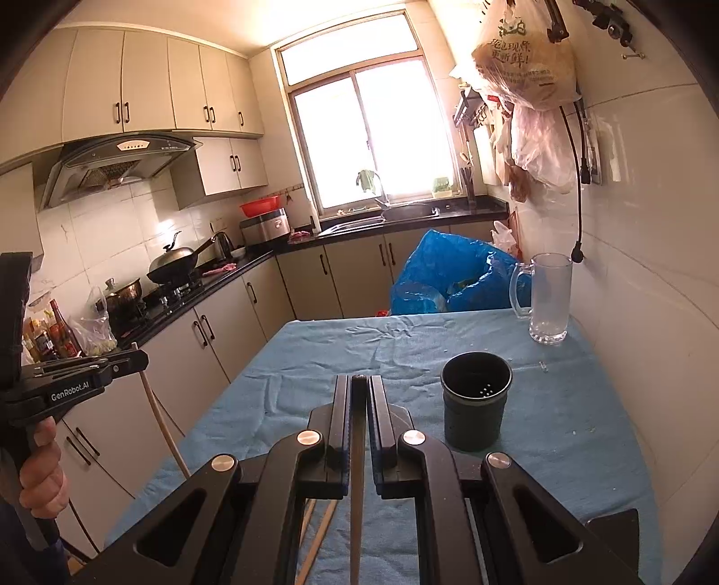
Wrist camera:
[INFO] closest between point (239, 400) and point (320, 284): Point (239, 400)
[INFO] nearer to lens (point (303, 156) / point (218, 269)): Point (218, 269)
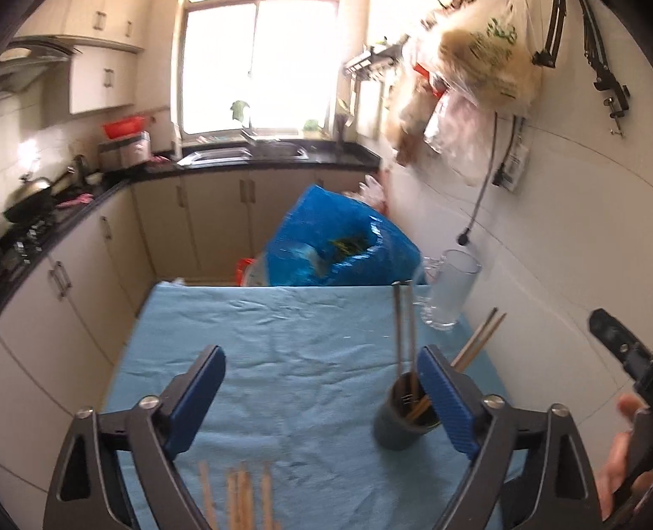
[INFO] closest between point (400, 397) and point (334, 198): Point (400, 397)
[INFO] nearer to lens (point (393, 402) / point (336, 114)): Point (393, 402)
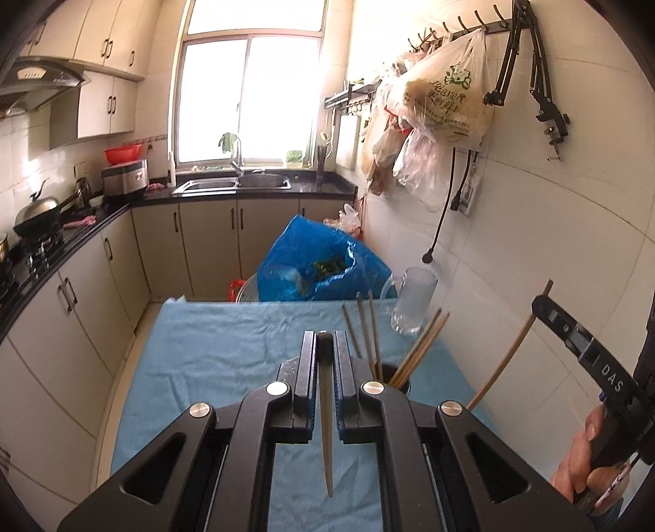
[INFO] closest between point (328, 327) and point (136, 205): Point (328, 327)
[INFO] nearer to lens (point (186, 98) / point (241, 356)): Point (241, 356)
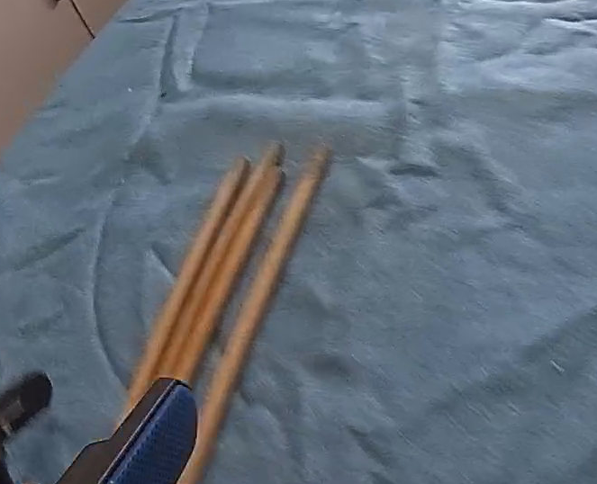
[INFO] closest between point (215, 470) and point (410, 111): Point (215, 470)
[INFO] nearer to lens (point (14, 459) / point (407, 424)): Point (407, 424)
